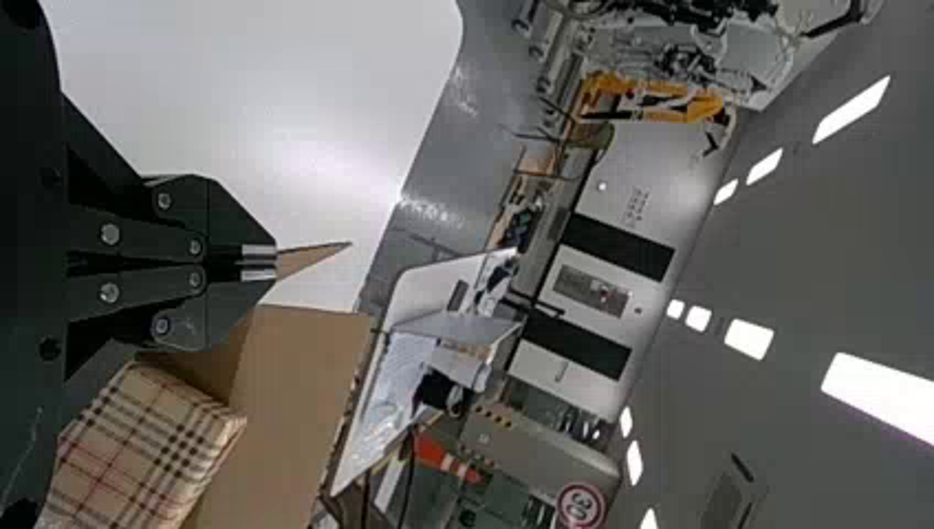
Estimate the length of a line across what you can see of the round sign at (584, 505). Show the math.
Physical size ~ 43.4 cm
Opposite edges: (558, 505), (604, 505)
Size in pixels = 604 - 558 = 46 px
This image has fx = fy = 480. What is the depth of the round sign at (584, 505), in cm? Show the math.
Depth = focal length * physical size / size in pixels = 480 * 43.4 / 46 = 452.9 cm
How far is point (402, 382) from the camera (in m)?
1.282
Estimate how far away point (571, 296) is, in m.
10.309
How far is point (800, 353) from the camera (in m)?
3.637
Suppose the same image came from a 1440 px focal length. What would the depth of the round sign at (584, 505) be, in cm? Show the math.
Depth = focal length * physical size / size in pixels = 1440 * 43.4 / 46 = 1358.6 cm
